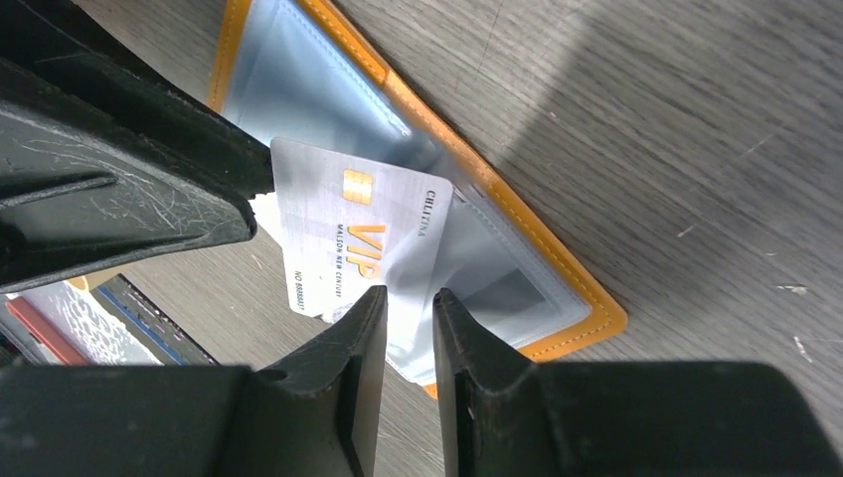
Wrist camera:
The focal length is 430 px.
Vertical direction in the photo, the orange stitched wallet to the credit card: down.
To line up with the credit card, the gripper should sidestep left.
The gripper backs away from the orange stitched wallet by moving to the right.
